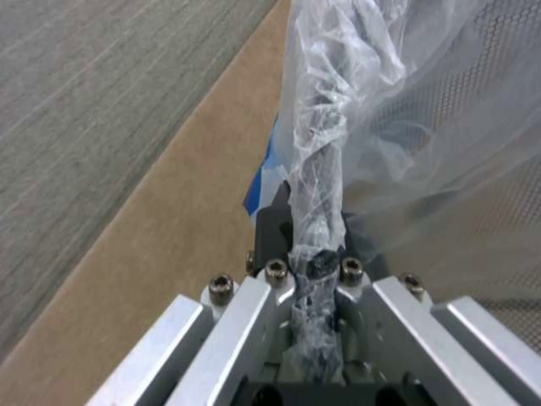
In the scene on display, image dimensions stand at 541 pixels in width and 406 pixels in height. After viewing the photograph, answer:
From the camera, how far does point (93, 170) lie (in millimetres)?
508

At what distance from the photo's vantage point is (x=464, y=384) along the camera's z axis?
6.0cm

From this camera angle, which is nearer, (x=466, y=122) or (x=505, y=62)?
(x=505, y=62)

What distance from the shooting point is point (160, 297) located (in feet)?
1.42

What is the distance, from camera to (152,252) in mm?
461

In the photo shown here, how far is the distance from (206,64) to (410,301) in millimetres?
690

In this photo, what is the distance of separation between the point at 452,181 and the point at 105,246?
48.5 centimetres

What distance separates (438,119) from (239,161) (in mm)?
422

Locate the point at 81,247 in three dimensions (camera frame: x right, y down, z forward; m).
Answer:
(-0.314, 0.053, 0.448)

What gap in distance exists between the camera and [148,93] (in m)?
0.61

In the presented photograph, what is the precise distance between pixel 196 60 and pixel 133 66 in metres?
0.15

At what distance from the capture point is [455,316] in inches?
3.12

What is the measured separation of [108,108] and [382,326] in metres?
0.64

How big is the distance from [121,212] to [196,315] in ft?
1.53

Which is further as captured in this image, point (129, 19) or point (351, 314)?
point (129, 19)

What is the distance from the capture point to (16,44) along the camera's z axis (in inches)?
23.44

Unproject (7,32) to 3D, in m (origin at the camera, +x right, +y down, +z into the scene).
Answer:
(-0.588, -0.288, 0.603)

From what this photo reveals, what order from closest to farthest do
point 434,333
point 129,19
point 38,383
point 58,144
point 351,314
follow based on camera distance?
point 434,333
point 351,314
point 38,383
point 58,144
point 129,19

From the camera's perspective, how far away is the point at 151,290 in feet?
1.43

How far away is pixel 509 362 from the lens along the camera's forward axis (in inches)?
2.60

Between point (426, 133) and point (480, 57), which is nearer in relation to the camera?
point (480, 57)

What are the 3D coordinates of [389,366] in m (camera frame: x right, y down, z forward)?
(0.037, 0.038, 0.084)

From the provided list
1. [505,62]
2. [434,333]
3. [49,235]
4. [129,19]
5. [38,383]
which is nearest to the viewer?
[434,333]
